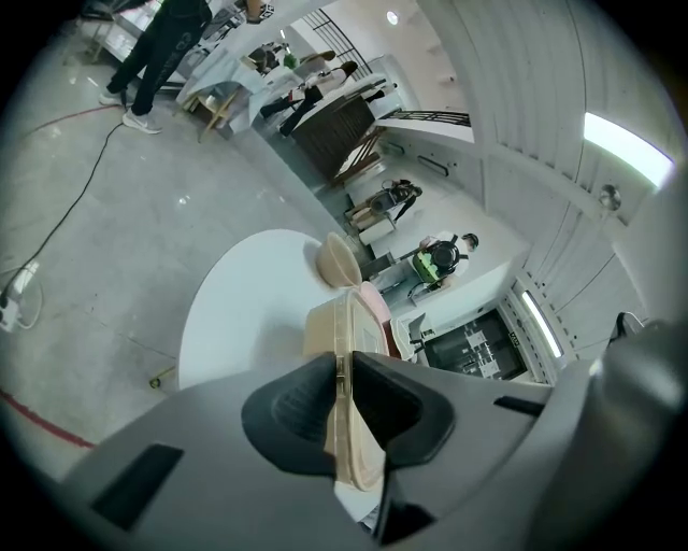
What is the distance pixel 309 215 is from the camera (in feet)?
7.415

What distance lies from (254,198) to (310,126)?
3.127 meters

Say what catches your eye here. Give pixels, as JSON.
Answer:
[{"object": "container", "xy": [347, 334]}]

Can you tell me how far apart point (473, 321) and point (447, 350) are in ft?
3.938

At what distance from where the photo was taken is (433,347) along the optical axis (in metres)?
4.485

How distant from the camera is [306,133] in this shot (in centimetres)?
309.5

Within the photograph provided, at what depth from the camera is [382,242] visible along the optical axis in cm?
381.0

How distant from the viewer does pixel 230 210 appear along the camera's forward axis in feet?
3.587

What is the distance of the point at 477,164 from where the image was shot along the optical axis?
2193 millimetres

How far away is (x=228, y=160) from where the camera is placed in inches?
48.73

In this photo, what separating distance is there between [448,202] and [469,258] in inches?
63.66

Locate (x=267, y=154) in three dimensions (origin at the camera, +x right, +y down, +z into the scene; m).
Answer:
(-0.901, -1.408, 1.554)

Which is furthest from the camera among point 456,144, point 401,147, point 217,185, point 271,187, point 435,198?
point 401,147

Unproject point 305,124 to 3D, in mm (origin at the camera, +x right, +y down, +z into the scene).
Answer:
(-873, -3453, 2908)

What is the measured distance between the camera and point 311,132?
322.2 centimetres

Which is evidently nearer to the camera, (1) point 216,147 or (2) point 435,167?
(1) point 216,147

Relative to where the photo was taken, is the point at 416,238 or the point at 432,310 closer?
the point at 432,310

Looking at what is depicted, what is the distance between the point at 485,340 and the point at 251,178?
6.358 metres
